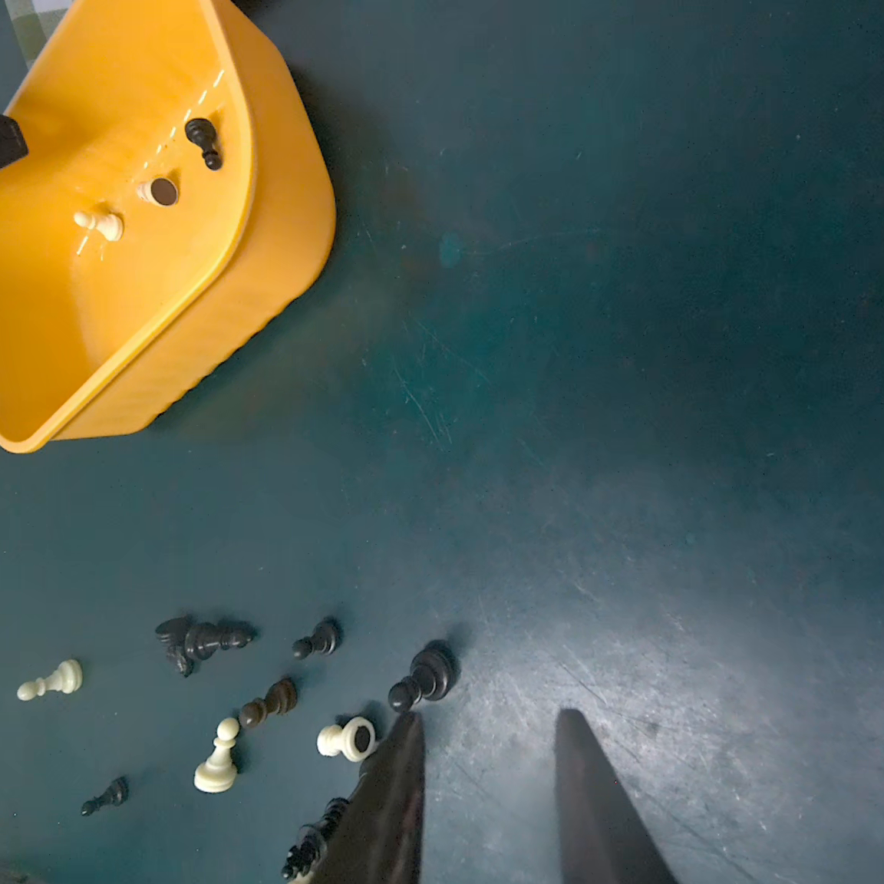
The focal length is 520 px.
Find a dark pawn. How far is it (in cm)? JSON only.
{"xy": [435, 673], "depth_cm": 23.6}
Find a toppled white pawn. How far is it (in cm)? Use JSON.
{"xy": [67, 679], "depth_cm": 37.1}
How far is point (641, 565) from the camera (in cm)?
20.3
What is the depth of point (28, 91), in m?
0.28
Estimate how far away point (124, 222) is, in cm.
34.7
